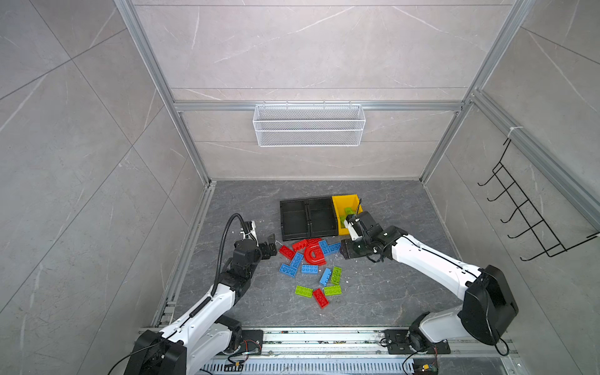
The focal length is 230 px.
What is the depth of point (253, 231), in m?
0.760
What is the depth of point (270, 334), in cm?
77.8
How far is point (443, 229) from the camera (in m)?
1.094
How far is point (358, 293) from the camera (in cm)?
85.7
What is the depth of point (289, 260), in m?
0.929
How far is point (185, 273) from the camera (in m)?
0.913
